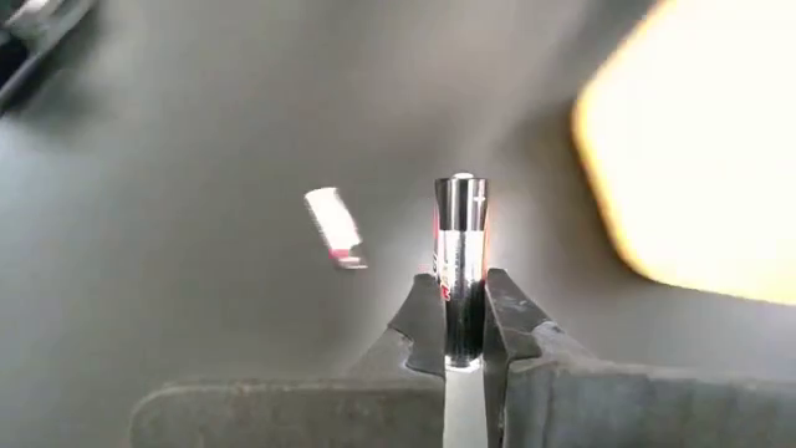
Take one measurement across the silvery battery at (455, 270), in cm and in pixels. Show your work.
True span ≈ 1.3 cm
Opposite edges: (434, 270), (484, 271)
Span in pixels = √((484 − 434)² + (271 − 270)²) = 50 px
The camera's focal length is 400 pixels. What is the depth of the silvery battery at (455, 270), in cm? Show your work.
Depth = focal length × true span ÷ span in pixels = 400 × 1.3 ÷ 50 = 10.4 cm
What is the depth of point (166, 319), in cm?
23.1
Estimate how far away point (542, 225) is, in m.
0.284
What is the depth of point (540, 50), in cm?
31.0
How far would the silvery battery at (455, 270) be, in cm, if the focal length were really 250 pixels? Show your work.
Depth = focal length × true span ÷ span in pixels = 250 × 1.3 ÷ 50 = 6.5 cm
